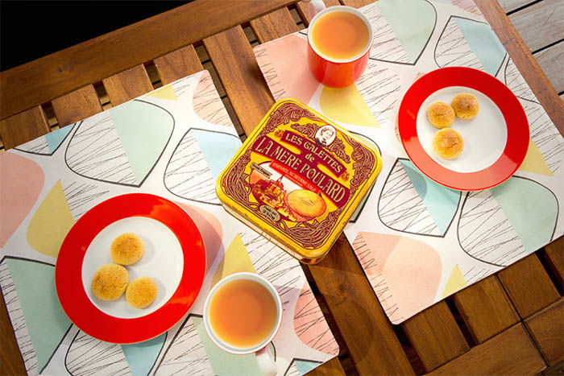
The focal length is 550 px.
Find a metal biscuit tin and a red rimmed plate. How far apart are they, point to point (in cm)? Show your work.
Metal biscuit tin: at (298, 179), depth ≈ 64.8 cm
Red rimmed plate: at (156, 262), depth ≈ 69.9 cm
Offset in the image plane ≈ 20.6 cm
Depth offset = 69.9 - 64.8 = 5.1 cm
Total distance = √(offset in the image plane² + depth offset²) = √(20.6² + 5.1²) = 21.2 cm
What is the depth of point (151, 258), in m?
0.701
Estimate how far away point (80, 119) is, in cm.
76.7
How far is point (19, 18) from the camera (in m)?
0.985
